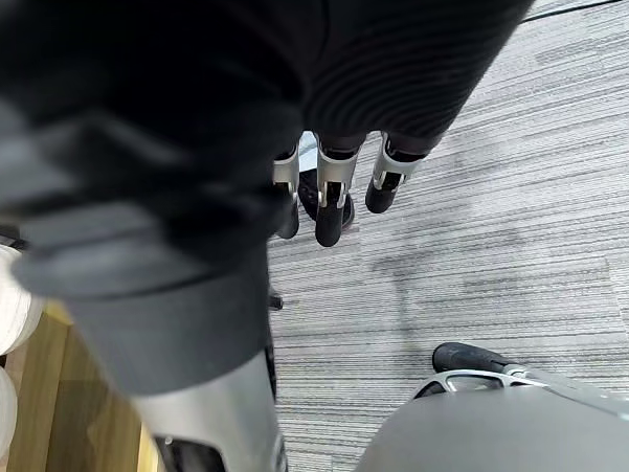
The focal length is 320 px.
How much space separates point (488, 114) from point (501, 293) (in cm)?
31.8

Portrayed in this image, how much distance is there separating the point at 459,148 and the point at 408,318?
1.046 feet

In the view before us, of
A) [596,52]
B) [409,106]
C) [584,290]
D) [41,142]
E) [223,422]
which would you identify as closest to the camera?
[41,142]

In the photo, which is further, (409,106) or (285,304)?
(285,304)

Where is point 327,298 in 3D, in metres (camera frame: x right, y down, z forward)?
(0.023, 0.121, 0.597)

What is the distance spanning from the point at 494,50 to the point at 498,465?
0.484 ft

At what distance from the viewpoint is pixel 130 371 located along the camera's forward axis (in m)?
0.050

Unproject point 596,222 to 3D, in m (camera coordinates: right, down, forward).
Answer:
(0.416, -0.020, 0.473)

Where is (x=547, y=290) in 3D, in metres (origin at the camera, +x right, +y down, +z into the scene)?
(0.346, 0.081, 0.471)

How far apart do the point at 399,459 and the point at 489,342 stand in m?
0.420

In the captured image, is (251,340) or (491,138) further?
(491,138)

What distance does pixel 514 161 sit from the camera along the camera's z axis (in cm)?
53.9

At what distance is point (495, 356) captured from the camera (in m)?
0.461

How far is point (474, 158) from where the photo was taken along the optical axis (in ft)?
1.854

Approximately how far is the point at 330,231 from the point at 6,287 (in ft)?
0.857

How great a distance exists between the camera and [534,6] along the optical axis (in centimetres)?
60.4

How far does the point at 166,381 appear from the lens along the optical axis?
0.052m

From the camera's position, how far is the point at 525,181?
0.524m

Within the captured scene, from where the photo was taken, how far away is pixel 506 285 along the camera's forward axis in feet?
1.616

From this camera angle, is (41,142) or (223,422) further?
(223,422)

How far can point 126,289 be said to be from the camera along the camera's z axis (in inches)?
1.76

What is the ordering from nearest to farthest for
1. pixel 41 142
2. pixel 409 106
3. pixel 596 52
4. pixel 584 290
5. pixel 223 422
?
pixel 41 142, pixel 223 422, pixel 409 106, pixel 584 290, pixel 596 52

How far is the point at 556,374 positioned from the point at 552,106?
16.78 inches
